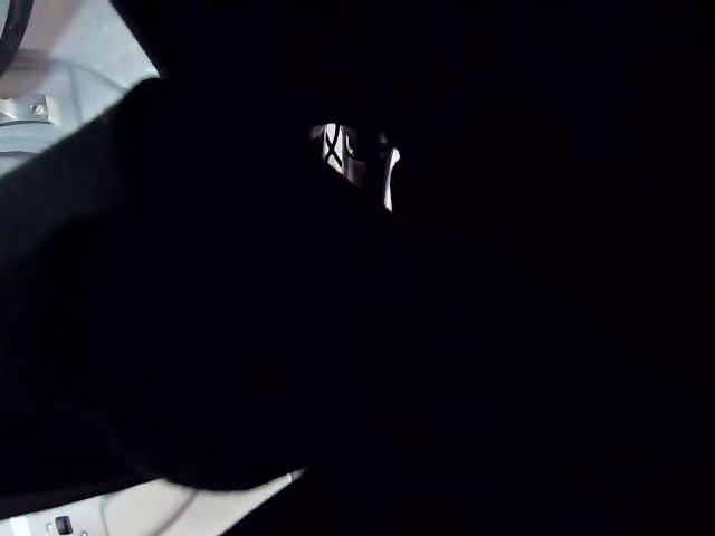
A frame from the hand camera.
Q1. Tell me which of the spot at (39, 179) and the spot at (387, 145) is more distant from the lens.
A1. As for the spot at (39, 179) and the spot at (387, 145), the farther away is the spot at (387, 145).

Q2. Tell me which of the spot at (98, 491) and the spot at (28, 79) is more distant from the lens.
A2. As for the spot at (98, 491) and the spot at (28, 79), the farther away is the spot at (28, 79).

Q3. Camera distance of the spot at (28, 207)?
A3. The spot at (28, 207) appears at a camera distance of 0.063 metres.

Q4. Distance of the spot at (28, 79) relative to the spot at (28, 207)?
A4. Taking depth into account, the spot at (28, 207) and the spot at (28, 79) are 0.313 metres apart.

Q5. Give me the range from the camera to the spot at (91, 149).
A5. From the viewpoint of this photo, the spot at (91, 149) is 0.066 metres away.

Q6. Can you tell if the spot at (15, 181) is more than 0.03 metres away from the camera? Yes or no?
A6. yes

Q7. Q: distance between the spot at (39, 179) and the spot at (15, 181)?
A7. A straight line from the spot at (39, 179) to the spot at (15, 181) would be 0.005 metres long.

